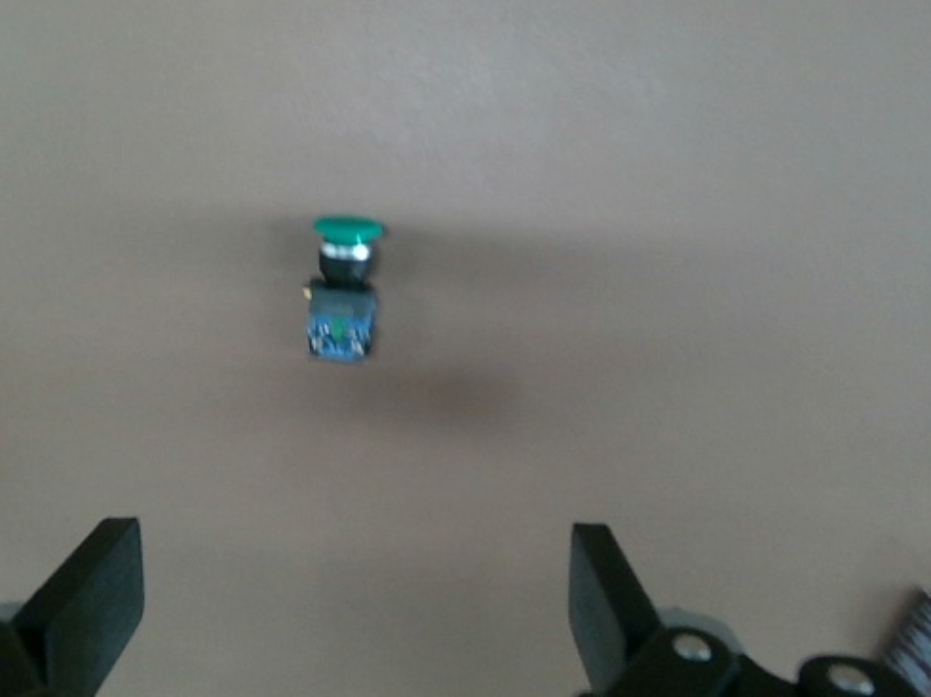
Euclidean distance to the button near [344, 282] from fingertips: 25.0 cm.
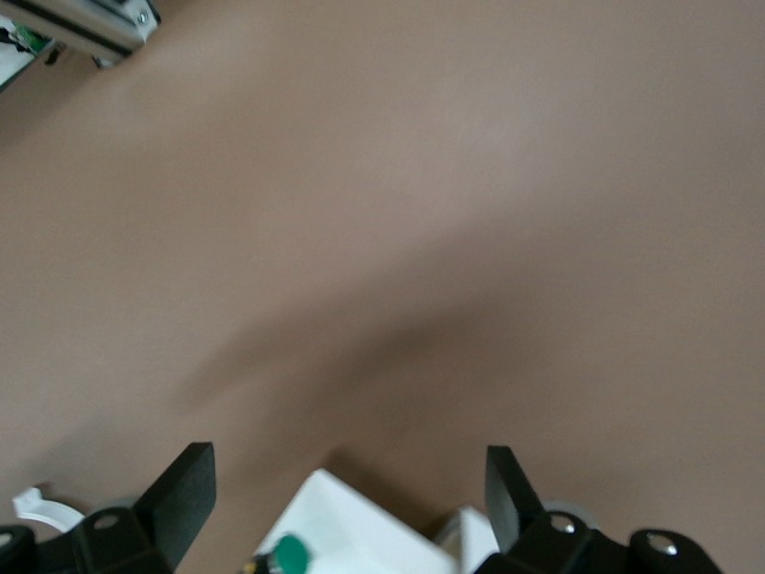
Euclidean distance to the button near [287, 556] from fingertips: 31.1 cm.
